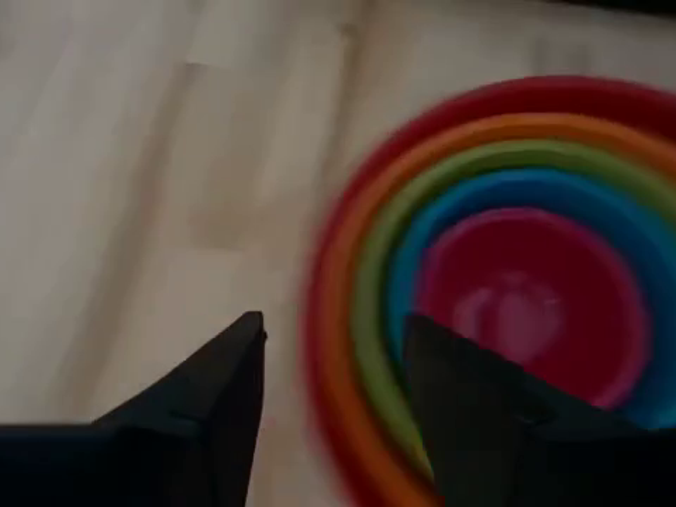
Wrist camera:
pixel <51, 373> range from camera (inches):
11.8
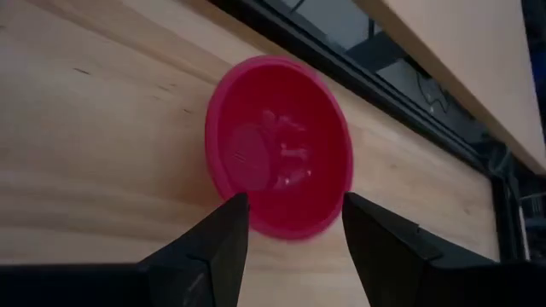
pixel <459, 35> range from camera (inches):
18.7
